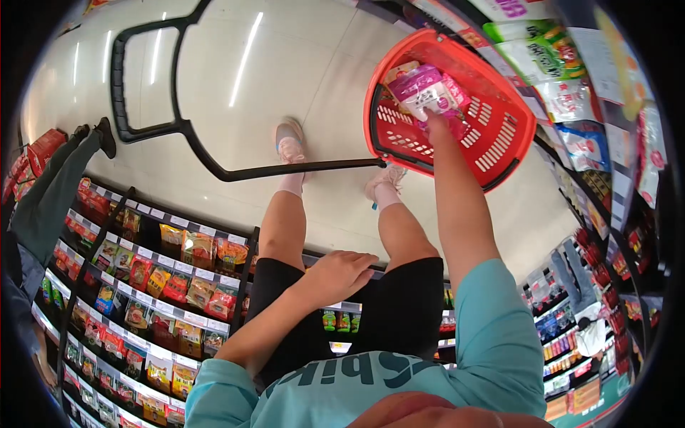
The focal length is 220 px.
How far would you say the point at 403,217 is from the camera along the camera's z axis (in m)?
0.670

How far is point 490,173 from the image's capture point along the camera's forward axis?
53.7 cm

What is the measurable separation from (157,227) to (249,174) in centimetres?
109.1

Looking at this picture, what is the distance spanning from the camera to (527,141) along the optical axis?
40.7 centimetres

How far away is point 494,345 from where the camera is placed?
0.169 metres

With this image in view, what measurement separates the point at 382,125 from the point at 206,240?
3.259 feet

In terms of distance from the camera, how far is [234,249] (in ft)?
3.501

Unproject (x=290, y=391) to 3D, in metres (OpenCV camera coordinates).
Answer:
(-0.057, 0.200, 0.194)

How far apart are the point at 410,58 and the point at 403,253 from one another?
580mm

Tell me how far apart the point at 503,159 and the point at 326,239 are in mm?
1013

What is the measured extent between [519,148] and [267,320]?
738mm

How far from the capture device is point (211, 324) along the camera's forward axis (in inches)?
29.17

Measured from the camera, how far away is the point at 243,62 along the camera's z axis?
2.379m

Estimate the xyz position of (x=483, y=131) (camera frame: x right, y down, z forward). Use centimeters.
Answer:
(48.2, -29.6, 57.4)

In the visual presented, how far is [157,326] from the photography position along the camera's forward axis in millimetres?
649

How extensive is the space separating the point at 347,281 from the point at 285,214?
314 millimetres

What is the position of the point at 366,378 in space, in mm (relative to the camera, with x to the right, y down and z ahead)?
(34, 201, 223)

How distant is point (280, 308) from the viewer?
32.8 cm
